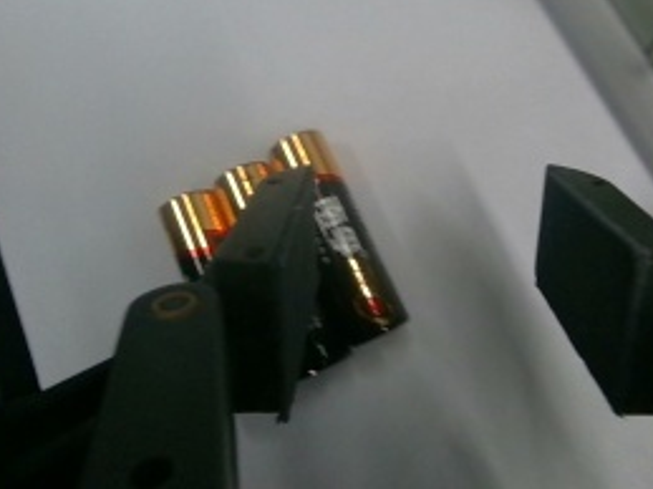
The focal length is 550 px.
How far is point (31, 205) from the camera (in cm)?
14.1
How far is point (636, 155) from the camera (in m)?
0.133
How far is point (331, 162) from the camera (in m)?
0.128
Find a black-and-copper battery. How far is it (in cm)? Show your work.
Location: (356, 291)
Opposite edges: (285, 140), (376, 336)
Span in the image = sqrt((376 - 285)**2 + (336 - 140)**2) = 216 px
Real span ~ 4.9 cm
Depth = focal length * real span / span in the image = 550 * 4.9 / 216 = 12.5 cm
